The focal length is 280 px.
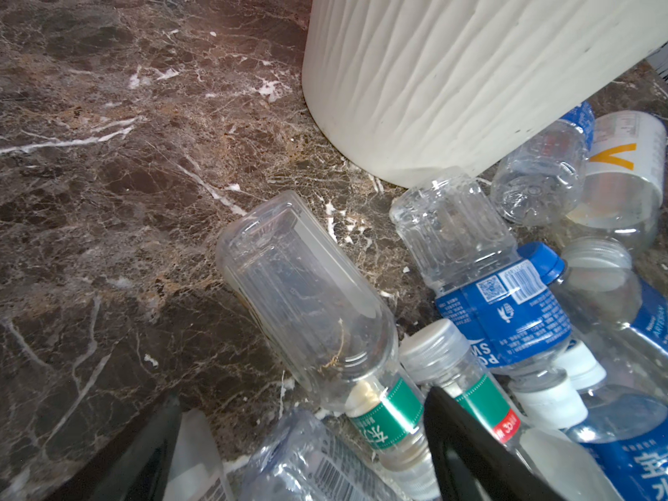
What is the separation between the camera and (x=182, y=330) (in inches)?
6.63

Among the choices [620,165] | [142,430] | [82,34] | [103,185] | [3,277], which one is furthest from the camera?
[620,165]

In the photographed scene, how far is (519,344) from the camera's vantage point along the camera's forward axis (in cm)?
17.8

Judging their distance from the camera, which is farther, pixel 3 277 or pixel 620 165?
pixel 620 165

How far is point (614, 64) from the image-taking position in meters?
0.171

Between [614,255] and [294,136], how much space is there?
26.8 cm

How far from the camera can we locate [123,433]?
2.68 inches

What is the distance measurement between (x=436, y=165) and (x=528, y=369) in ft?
0.479

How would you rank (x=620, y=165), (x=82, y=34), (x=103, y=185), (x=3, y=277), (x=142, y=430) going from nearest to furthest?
(x=142, y=430)
(x=3, y=277)
(x=103, y=185)
(x=82, y=34)
(x=620, y=165)

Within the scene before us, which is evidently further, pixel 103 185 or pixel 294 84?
pixel 294 84

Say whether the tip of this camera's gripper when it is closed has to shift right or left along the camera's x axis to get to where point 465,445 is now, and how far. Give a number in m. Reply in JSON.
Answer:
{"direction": "right", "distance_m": 0.046}

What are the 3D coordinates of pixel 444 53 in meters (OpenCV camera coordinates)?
(0.061, -0.104, 0.165)

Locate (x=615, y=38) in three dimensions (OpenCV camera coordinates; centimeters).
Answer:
(13.6, -9.8, 15.3)

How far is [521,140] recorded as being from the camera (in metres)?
0.235

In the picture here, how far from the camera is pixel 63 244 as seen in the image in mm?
161

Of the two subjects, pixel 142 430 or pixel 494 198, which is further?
pixel 494 198

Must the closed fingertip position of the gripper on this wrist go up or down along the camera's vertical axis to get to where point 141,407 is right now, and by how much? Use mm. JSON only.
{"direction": "down", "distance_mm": 34}

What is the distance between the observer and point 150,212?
0.187 m

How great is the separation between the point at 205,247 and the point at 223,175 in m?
0.060

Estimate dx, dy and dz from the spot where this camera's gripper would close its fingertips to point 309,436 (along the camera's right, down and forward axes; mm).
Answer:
(1, 32, 37)

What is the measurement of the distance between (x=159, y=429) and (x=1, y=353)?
0.144 metres

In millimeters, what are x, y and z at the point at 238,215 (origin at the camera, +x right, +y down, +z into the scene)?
(-74, -25, 208)

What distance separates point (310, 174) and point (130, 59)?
187 millimetres

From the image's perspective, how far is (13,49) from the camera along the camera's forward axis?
7.63 inches

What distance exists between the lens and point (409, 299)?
0.758 feet

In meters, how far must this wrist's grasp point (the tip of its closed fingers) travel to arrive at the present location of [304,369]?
0.049
